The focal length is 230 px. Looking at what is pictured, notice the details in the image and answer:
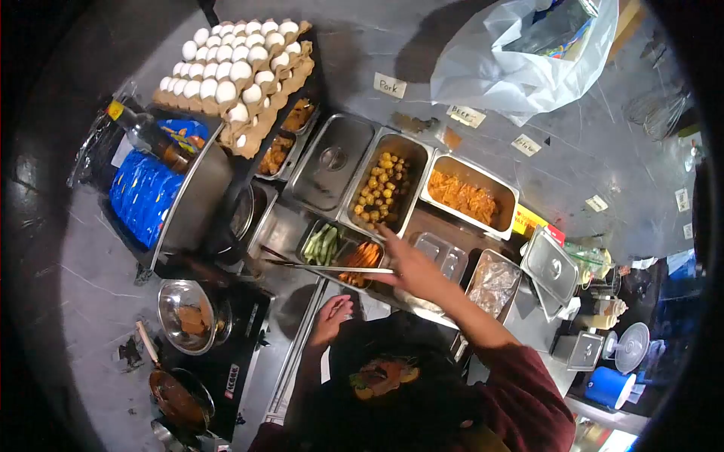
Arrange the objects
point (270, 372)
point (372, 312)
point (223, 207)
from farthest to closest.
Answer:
point (372, 312) → point (270, 372) → point (223, 207)

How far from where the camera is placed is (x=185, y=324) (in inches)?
18.80

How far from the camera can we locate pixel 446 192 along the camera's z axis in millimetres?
728

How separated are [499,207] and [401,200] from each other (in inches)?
13.94

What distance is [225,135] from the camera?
0.35 meters

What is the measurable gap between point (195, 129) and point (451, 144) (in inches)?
25.17

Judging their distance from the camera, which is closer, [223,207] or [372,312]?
[223,207]

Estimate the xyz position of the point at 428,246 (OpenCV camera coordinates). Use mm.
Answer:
(204, 90, 675)

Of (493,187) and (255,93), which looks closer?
(255,93)

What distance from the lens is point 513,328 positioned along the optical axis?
677 mm

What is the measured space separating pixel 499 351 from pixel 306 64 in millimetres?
725

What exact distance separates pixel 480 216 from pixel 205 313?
0.91 m

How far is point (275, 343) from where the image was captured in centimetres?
63.7

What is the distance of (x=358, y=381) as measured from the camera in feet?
1.04

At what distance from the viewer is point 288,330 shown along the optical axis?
0.66 meters

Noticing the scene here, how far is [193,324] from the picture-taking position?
48.9cm

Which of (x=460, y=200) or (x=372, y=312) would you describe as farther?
(x=372, y=312)

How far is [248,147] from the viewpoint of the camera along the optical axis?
398 mm

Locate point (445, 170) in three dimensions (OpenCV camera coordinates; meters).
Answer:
(0.285, -0.154, 0.727)

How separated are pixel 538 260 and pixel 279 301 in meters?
0.86

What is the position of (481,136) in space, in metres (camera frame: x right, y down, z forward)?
(0.315, -0.209, 0.514)

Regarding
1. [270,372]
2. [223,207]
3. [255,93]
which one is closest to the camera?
[255,93]

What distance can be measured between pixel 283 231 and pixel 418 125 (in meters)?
0.54
